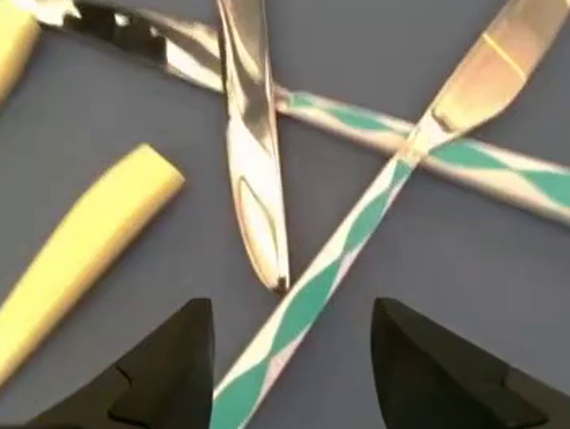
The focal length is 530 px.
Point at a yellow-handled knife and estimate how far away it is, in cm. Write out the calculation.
Position in the image: (135, 188)
Opposite edges: (20, 279), (61, 316)
Span in the image = √((61 - 20)² + (316 - 279)²) = 55 px
Actual span ≈ 1.8 cm
Depth = focal length · actual span / span in the image = 530 · 1.8 / 55 = 17.3 cm
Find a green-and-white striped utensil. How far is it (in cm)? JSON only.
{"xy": [486, 82], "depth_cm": 15.8}
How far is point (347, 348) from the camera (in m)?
0.16
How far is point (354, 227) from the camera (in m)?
0.16
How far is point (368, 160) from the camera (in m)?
0.16
